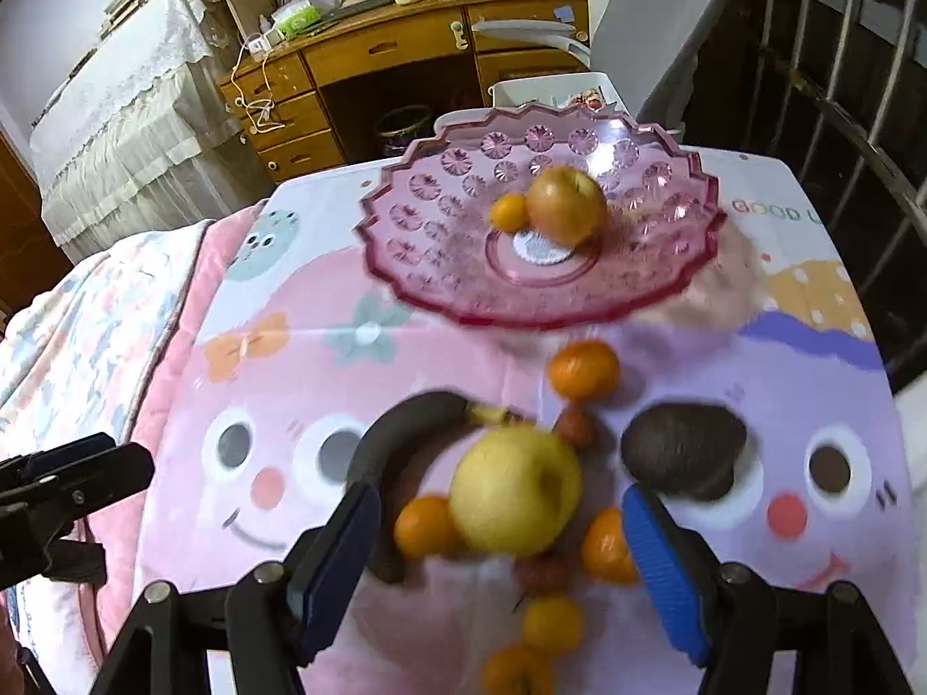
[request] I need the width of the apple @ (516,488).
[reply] Around 2.5 inches, I'd say.
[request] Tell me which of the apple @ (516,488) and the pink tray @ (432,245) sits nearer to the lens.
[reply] The apple is in front.
